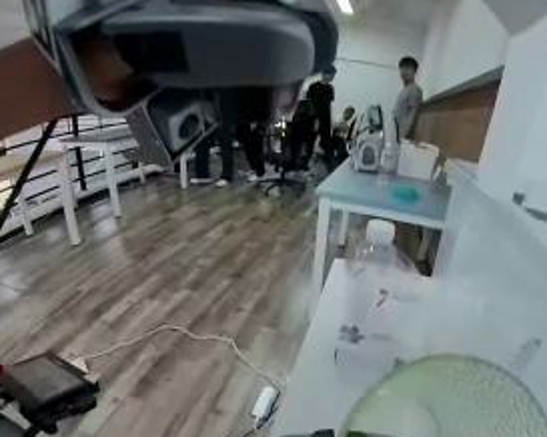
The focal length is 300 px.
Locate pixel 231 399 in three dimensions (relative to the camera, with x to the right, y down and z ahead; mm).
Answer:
(-210, 764, 1165)

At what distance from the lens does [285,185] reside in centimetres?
422.9

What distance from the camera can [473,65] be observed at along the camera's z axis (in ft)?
4.83

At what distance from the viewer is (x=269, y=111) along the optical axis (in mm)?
162

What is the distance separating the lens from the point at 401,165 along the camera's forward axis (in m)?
1.85

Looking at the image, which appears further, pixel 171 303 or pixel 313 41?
pixel 171 303

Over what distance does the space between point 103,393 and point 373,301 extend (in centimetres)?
137.2

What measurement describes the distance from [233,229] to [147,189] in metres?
1.86

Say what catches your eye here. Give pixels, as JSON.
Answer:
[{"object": "round pale-green mesh basket", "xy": [485, 413]}]

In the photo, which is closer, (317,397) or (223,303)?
(317,397)

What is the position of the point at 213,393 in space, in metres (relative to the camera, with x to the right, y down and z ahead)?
(-0.293, 0.748, 1.195)

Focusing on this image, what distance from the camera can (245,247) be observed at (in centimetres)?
254.5

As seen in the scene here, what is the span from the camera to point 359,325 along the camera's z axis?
1.448 feet

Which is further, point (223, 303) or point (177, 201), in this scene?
point (177, 201)

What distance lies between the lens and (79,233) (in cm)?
281.3

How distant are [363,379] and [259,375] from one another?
41.69 inches

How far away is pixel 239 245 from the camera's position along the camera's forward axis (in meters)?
2.58

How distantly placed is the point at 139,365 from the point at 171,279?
782 mm
